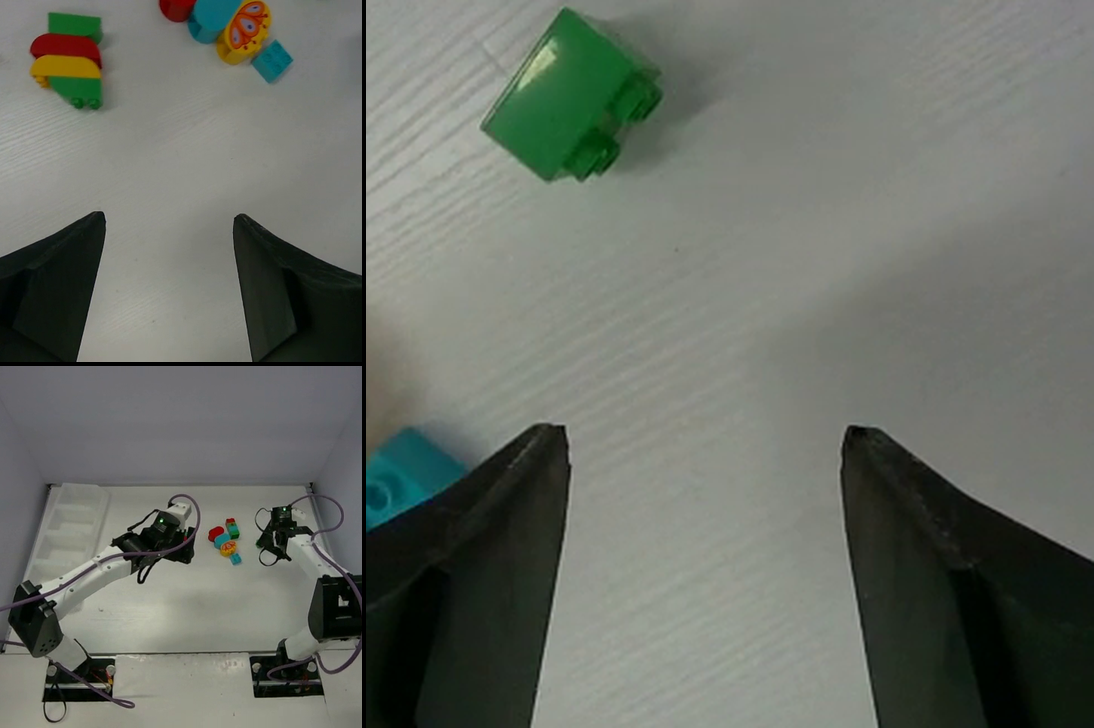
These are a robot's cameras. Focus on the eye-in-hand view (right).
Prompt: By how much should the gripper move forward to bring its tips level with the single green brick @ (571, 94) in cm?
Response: 7.3 centimetres.

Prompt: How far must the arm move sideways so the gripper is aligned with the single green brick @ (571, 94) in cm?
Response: 2.7 centimetres left.

